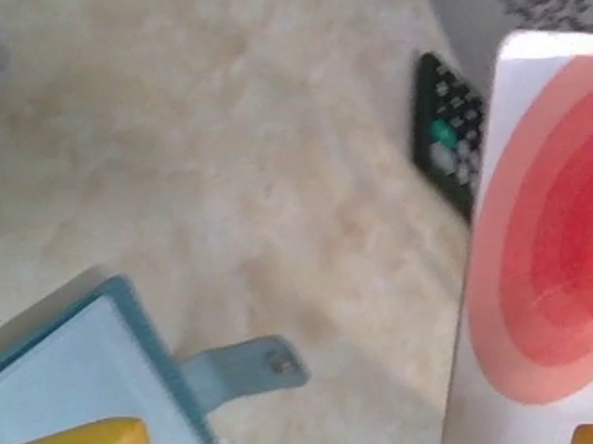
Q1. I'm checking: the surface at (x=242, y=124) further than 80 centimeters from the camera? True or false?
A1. false

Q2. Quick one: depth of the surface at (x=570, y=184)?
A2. 9.2 centimeters

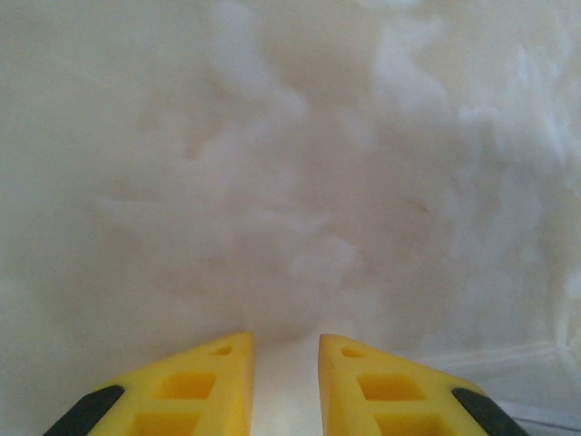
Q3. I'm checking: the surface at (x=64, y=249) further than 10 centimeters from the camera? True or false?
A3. false

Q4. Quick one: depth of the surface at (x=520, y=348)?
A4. 14.2 centimeters

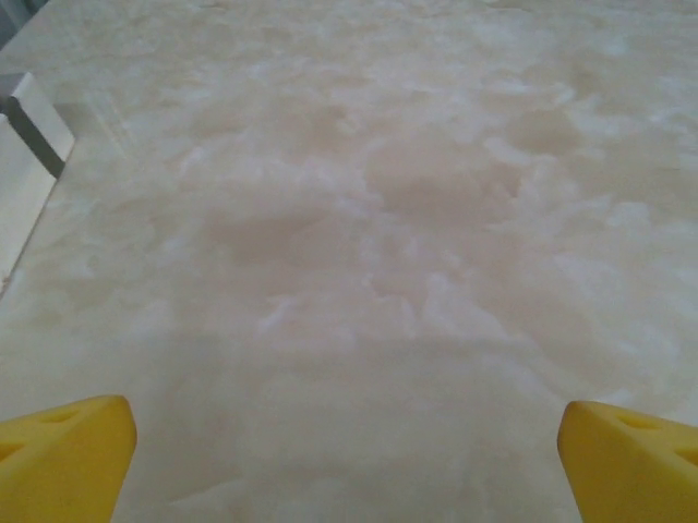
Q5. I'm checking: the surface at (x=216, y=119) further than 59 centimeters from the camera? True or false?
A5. false

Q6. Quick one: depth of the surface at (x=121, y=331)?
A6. 16.3 centimeters

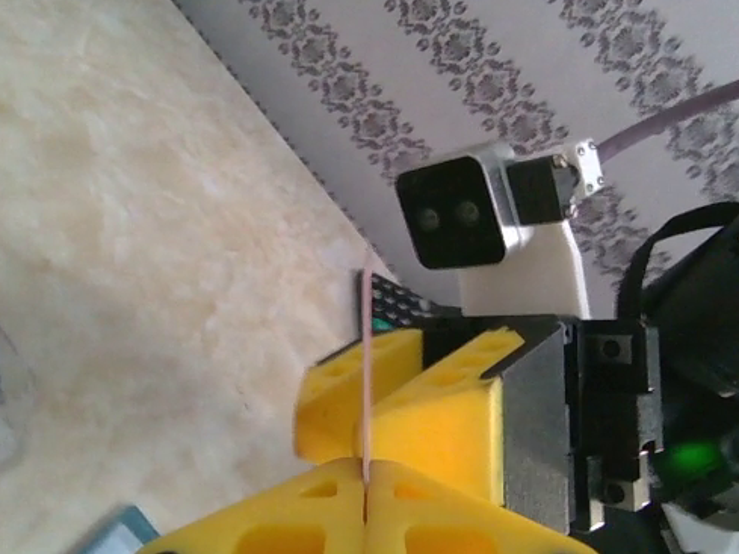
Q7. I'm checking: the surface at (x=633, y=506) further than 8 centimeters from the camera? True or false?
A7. true

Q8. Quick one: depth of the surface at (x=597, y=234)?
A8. 67.2 centimeters

